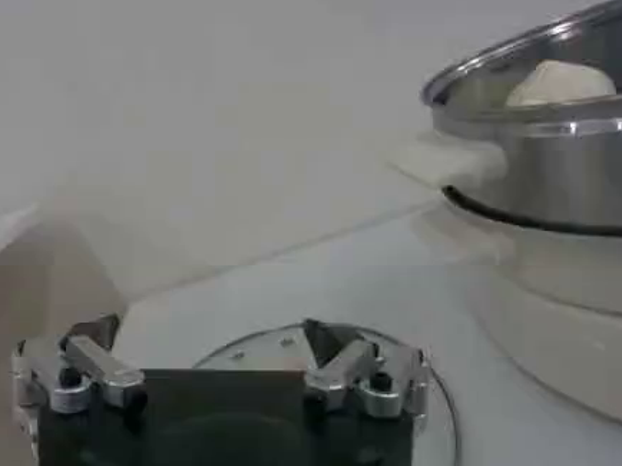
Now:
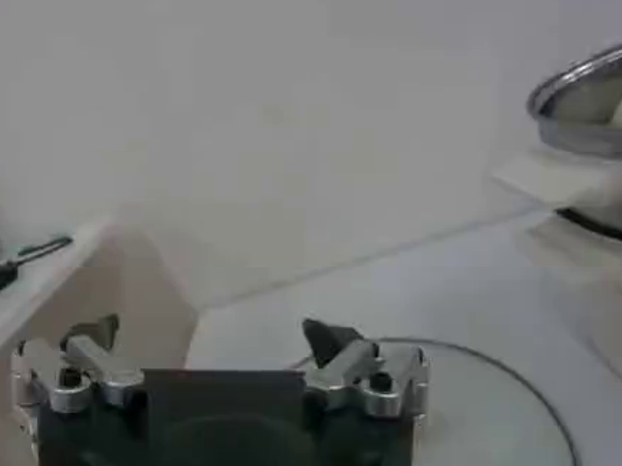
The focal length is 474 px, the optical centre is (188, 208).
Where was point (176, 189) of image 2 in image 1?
[105, 178]
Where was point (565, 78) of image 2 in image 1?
[458, 69]
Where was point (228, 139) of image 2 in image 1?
[157, 128]
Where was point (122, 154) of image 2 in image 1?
[49, 141]
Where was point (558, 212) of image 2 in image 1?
[447, 196]
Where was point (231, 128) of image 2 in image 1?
[159, 116]
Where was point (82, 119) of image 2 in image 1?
[6, 104]
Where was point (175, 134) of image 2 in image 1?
[103, 121]
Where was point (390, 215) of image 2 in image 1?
[314, 205]
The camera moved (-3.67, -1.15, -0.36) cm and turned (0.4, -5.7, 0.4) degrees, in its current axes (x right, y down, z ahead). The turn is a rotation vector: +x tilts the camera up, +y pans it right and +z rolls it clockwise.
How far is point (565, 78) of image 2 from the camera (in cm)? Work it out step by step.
In image 1: (458, 69)
Lens distortion: small
Corrected for the turn = (458, 69) rotated by (-0.4, 5.7, -0.4) degrees = (523, 61)
Disparity in x = 523 − 565 = -42 px
Pixels from centre = 523 − 188 = 335 px
Depth = (focal length × move right − pixels from centre × move ahead) ÷ disparity = (474 × (-3.67) − 335 × (-0.36)) ÷ (-42) = (-1739.58 − (-120.6)) ÷ (-42) = -1618.98 ÷ (-42) = 38.5 cm
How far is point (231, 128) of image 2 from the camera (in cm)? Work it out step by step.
In image 1: (159, 116)
Lens distortion: small
Corrected for the turn = (159, 116) rotated by (-0.4, 5.7, -0.4) degrees = (206, 120)
Disparity in x = 206 − 231 = -25 px
Pixels from centre = 206 − 188 = 18 px
Depth = (focal length × move right − pixels from centre × move ahead) ÷ disparity = (474 × (-3.67) − 18 × (-0.36)) ÷ (-25) = (-1739.58 − (-6.48)) ÷ (-25) = -1733.1 ÷ (-25) = 69.3 cm
